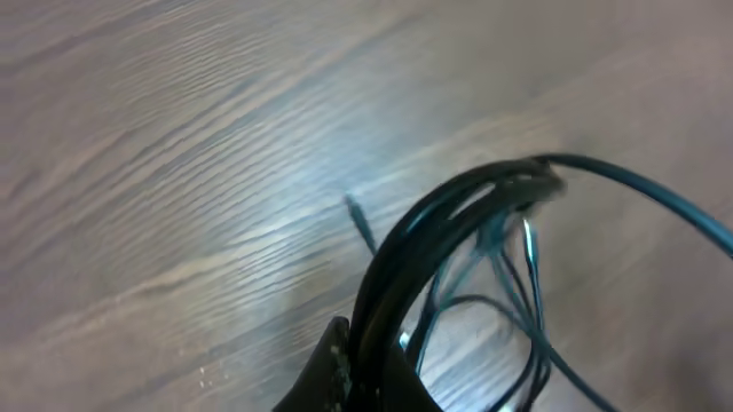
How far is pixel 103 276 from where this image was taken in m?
0.295

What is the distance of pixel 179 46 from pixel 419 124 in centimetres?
21.7

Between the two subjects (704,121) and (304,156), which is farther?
(704,121)

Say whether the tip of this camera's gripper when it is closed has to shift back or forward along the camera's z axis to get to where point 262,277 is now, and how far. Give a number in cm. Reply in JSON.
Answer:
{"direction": "forward", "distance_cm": 21.1}

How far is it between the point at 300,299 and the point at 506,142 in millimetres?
228

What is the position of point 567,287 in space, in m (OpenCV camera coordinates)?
(0.179, 0.073, 0.331)

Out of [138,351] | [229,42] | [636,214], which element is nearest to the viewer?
[138,351]

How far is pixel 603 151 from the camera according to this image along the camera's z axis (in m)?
0.345

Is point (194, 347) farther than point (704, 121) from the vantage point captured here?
No

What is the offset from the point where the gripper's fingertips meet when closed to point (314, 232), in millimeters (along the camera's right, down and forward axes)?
(-44, -12, 218)

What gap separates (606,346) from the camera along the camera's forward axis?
1.084 ft

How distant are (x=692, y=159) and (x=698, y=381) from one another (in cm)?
20.5

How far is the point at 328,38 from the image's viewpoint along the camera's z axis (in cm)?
32.8

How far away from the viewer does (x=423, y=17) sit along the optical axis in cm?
33.8

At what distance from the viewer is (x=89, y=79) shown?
30.6 cm

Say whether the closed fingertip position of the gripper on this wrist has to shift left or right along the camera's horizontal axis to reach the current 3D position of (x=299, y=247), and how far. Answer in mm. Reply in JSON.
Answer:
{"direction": "left", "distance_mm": 56}

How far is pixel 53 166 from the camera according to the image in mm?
298

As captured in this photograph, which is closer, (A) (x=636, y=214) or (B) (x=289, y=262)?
(B) (x=289, y=262)

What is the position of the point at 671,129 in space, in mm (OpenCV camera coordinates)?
(292, -74, 353)

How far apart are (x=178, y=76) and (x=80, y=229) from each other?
148 mm

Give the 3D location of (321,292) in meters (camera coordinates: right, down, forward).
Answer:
(-0.039, 0.071, 0.310)

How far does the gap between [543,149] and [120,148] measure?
1.199 feet

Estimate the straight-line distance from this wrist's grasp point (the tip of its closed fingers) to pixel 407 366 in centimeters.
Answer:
2.7

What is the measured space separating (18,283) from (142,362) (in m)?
0.114

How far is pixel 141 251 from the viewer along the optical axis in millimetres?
299

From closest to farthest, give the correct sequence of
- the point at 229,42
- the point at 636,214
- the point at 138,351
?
the point at 138,351
the point at 229,42
the point at 636,214

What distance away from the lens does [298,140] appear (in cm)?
31.8
